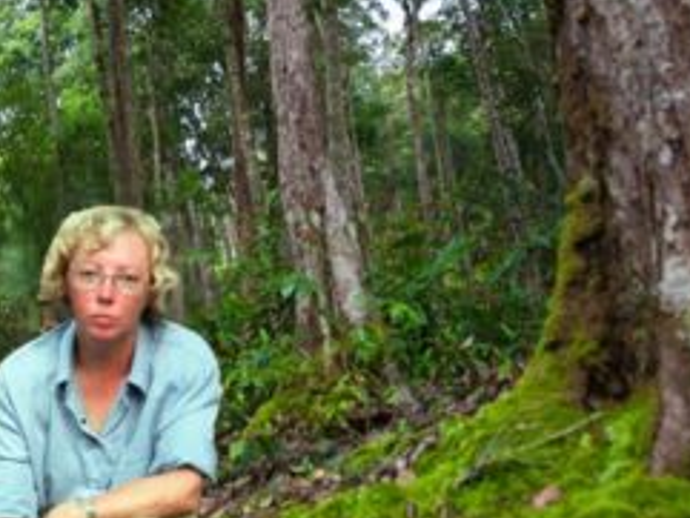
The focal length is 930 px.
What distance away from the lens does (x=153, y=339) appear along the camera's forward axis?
2563 mm

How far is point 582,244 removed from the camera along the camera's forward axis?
3.00 meters

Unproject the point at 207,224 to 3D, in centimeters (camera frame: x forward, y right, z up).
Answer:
(2878, -434, 107)

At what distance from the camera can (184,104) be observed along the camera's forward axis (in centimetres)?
2439

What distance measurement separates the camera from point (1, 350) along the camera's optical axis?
39.0 ft

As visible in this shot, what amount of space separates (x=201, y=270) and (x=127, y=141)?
1403cm

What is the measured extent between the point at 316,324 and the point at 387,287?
2.37ft

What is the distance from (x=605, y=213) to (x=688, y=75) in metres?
0.62

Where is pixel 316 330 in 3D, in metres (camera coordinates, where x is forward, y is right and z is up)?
(6.25, -0.21, -0.48)

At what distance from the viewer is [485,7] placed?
18.5 meters

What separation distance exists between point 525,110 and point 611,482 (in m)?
16.9

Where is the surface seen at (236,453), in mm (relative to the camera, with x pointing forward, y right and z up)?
(4936, -588, -1032)

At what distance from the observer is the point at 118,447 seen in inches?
97.0

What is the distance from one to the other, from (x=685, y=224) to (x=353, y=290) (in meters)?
3.90

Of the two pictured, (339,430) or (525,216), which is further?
(525,216)

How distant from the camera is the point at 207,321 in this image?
8203 mm

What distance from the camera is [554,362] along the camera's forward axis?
3.18 metres

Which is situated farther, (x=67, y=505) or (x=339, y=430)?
(x=339, y=430)

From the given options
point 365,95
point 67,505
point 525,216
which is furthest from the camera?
point 365,95

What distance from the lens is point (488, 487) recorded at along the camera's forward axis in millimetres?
2763

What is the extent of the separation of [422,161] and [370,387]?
1738cm

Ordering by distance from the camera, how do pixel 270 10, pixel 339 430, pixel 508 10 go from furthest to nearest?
1. pixel 508 10
2. pixel 270 10
3. pixel 339 430

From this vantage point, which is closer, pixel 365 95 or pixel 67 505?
pixel 67 505
